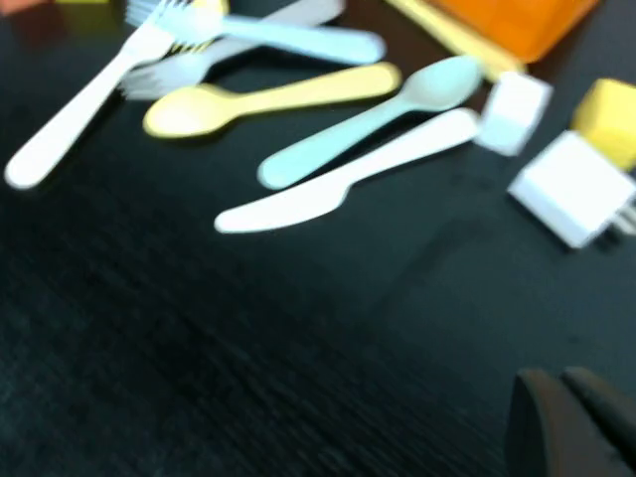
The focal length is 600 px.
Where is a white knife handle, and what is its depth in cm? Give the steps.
Position in the image: (455, 126)
Opposite edges: (340, 169), (478, 119)
Apparent size = √((478 − 340)² + (169 − 119)²) = 147 px
Physical size ≈ 9.8 cm
Distance = focal length × physical size / apparent size = 600 × 9.8 / 147 = 40.0 cm
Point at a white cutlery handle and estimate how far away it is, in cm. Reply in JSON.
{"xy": [45, 149], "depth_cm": 35.2}
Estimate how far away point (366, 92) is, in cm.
38.9
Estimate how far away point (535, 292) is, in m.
0.351
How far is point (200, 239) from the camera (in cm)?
34.2
